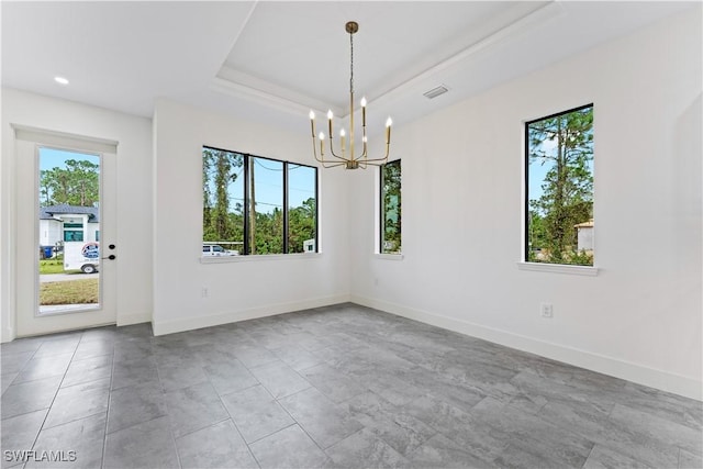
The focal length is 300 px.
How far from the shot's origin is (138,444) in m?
1.75

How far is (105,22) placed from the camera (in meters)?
2.39

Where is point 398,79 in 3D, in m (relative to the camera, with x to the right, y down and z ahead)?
(0.57, -1.90, 3.73)

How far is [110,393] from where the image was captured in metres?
2.30

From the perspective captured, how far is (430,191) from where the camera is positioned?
4.15 m

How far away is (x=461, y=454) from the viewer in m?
1.68

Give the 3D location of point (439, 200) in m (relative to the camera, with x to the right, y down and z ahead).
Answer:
(1.17, -0.45, 4.03)

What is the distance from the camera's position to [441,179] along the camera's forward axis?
13.1ft

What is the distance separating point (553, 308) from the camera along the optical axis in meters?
2.97

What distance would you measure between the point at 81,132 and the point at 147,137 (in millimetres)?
691

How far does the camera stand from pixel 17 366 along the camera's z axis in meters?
2.75

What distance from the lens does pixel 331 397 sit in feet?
7.45

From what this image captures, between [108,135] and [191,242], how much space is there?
5.80 feet

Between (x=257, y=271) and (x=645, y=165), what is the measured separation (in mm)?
4424

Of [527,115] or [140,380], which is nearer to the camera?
[140,380]

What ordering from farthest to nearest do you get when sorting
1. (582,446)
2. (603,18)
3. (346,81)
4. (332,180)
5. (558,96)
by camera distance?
(332,180) > (346,81) > (558,96) > (603,18) > (582,446)

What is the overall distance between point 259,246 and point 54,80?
9.47 feet

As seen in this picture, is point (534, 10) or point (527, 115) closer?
point (534, 10)

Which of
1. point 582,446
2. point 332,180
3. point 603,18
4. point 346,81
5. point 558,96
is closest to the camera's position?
point 582,446

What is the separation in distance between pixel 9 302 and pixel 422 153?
206 inches

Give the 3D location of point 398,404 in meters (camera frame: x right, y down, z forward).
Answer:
(0.33, 1.22, 2.17)

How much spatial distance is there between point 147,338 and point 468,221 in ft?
13.2
